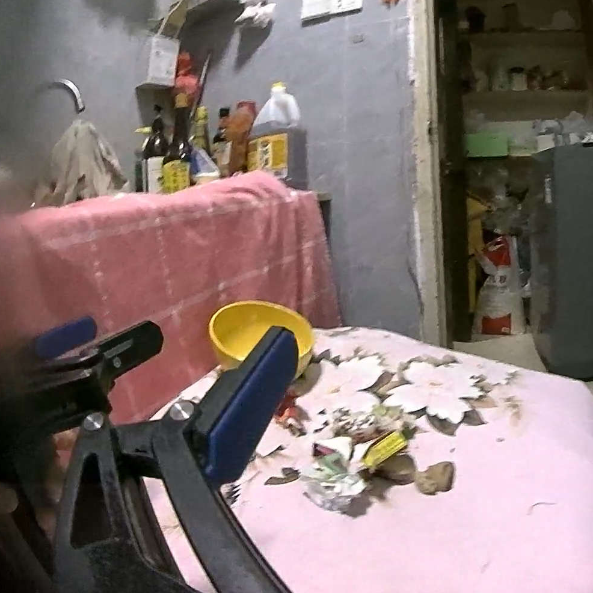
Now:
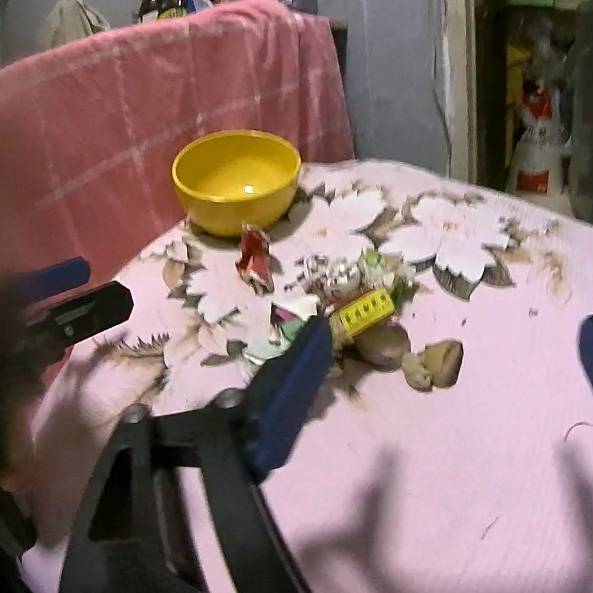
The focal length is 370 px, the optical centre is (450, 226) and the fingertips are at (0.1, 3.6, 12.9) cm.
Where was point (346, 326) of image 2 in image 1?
[379, 456]
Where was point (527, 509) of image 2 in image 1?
[510, 552]
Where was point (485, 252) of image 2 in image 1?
[462, 402]
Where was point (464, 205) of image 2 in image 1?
[443, 367]
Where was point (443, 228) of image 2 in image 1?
[430, 386]
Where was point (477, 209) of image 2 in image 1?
[453, 369]
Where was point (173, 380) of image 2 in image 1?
[244, 494]
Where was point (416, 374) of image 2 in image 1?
[424, 484]
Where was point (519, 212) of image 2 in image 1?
[485, 369]
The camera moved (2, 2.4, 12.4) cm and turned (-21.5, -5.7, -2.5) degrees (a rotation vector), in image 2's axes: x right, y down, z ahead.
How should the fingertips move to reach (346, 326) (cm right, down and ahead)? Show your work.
Match in image 1: (379, 456)
Lens distortion: too large to triangulate
Depth by eye ~ 19.3 cm
Right of the camera ~ -5.7 cm
Down from the camera ~ 5.5 cm
From the fingertips = (right, down, depth) - fingertips = (-5.7, 5.5, 19.3) - (0.1, 3.6, 12.9) = (-5.8, 1.9, 6.4) cm
Between the fingers? no
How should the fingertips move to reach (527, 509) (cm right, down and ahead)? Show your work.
Match in image 1: (510, 552)
Lens distortion: too large to triangulate
Depth by eye ~ 13.3 cm
Right of the camera ~ 3.6 cm
Down from the camera ~ 13.3 cm
From the fingertips = (right, down, depth) - fingertips = (3.6, 13.3, 13.3) - (0.1, 3.6, 12.9) = (3.5, 9.7, 0.4) cm
Between the fingers? no
